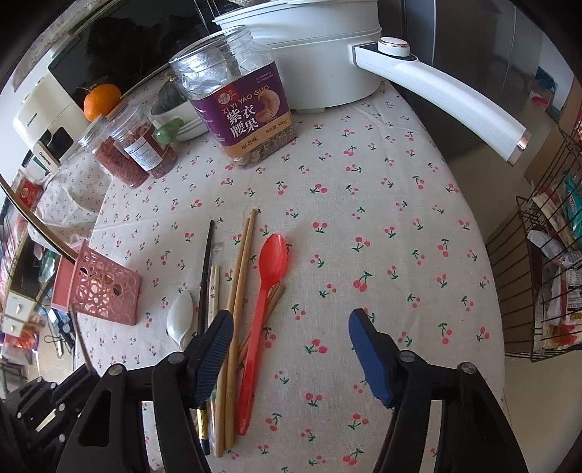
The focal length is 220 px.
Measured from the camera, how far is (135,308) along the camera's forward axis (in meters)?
0.221

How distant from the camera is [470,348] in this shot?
0.133 m

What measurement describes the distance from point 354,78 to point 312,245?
0.743ft

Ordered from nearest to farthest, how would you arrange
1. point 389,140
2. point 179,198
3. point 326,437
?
point 326,437, point 389,140, point 179,198

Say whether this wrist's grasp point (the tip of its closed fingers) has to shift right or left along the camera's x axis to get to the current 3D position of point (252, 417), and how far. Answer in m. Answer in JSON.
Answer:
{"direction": "left", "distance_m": 0.036}

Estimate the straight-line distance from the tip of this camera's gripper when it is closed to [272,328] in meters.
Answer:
0.063

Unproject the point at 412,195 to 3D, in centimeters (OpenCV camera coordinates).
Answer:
(12.2, -6.2, 19.9)

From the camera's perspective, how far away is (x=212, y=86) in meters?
0.154

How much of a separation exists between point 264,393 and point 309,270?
0.377 feet

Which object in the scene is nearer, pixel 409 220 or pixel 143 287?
pixel 409 220

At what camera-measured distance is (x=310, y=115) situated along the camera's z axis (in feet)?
0.898

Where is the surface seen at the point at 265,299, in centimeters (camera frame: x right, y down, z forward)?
(-2.3, 3.7, 18.7)

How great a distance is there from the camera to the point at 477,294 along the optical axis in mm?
147

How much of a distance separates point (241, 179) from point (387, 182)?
0.548ft

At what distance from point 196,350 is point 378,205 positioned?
195 mm

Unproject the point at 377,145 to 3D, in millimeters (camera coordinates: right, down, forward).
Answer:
(101, -132, 231)

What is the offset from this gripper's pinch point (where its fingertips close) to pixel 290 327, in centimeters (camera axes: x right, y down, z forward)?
(-0.3, 2.3, 5.2)

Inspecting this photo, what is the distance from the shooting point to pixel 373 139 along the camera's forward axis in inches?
9.27

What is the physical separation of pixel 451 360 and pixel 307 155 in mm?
258

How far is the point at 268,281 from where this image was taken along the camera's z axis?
19.4cm

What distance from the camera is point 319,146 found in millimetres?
248

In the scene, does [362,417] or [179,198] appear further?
[179,198]

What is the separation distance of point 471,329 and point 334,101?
1.005 ft

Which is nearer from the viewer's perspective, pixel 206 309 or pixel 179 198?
pixel 206 309

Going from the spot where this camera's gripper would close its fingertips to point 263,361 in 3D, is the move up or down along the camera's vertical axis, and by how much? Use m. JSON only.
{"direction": "down", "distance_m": 0.053}

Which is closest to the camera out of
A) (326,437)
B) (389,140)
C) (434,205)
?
(326,437)

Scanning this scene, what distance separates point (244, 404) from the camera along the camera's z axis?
158mm
